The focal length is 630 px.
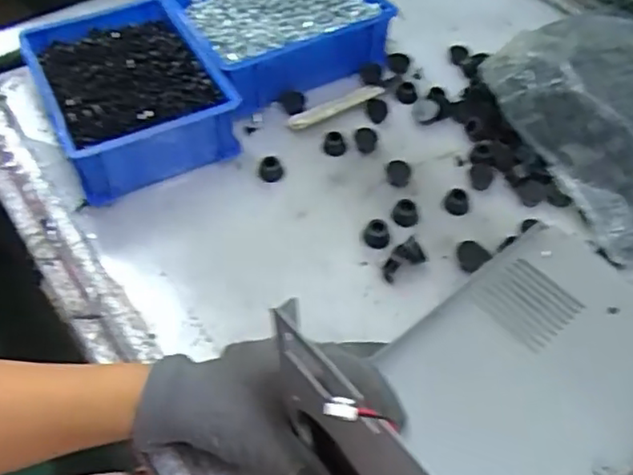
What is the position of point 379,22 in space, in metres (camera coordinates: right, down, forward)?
(0.064, -0.218, 0.629)

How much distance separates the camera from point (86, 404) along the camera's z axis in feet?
1.253

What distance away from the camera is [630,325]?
455 millimetres

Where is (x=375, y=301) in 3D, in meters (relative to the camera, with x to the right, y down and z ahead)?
(0.046, 0.049, 0.488)

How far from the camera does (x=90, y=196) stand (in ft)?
1.770

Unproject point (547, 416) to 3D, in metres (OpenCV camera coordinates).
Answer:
(0.150, 0.116, 0.410)

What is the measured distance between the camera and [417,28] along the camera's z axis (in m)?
0.718

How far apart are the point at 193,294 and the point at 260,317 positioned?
5.6cm

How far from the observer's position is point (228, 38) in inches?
23.72

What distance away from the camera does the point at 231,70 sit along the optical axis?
0.562 metres

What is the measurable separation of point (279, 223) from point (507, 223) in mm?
193

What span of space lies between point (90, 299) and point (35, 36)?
0.272m

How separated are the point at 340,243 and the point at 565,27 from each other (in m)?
0.294

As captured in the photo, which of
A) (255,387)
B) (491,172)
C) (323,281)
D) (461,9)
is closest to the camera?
(255,387)

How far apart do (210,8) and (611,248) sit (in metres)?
0.440

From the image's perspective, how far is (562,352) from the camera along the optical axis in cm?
44.2

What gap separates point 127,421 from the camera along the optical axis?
38.5cm

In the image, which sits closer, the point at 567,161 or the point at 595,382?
the point at 595,382

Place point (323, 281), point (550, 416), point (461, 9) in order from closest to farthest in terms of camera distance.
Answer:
point (550, 416)
point (323, 281)
point (461, 9)

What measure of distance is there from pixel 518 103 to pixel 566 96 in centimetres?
4.4

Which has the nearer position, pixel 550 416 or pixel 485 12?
pixel 550 416

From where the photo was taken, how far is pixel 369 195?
0.557 m
